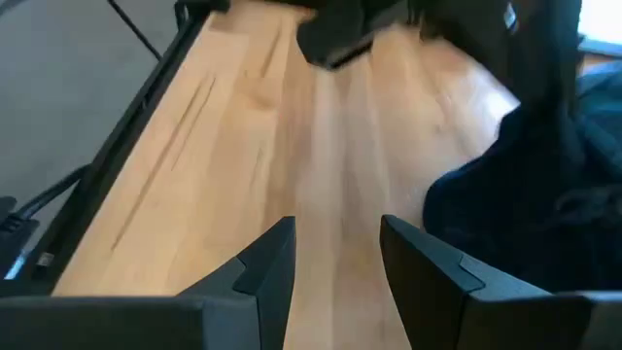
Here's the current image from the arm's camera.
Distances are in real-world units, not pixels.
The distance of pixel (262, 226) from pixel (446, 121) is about 21.1 cm.
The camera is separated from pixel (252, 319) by 5.2 cm.
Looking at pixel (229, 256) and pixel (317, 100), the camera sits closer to pixel (229, 256).
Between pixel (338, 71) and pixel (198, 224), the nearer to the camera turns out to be pixel (198, 224).
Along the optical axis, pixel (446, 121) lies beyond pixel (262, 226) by 10.7 cm.
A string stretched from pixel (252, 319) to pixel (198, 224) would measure 15.1 cm.
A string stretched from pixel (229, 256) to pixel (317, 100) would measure 16.9 cm.
